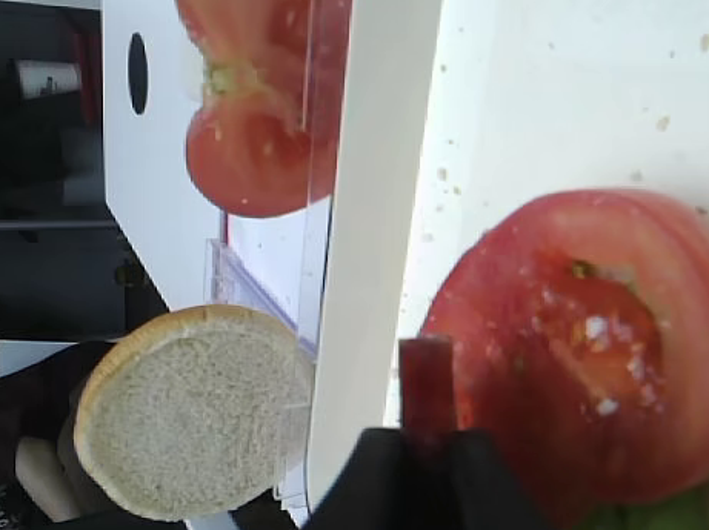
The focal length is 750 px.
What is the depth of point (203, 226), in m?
0.44
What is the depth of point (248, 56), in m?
0.23
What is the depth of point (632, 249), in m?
0.13
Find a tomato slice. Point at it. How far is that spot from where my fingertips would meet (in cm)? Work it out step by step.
Where the fingertips would meet: pixel (427, 488), depth ~ 11.9 cm
Tomato slice: pixel (603, 318), depth ~ 13.1 cm
Forward = object depth - fingertip depth = 13.1 - 11.9 = 1.2 cm
Right of the fingertips ~ 3.1 cm
Down from the fingertips ~ -2.6 cm
Total distance = sqrt(forward**2 + right**2 + down**2) = sqrt(1.2**2 + 3.1**2 + (-2.6)**2) = 4.2 cm
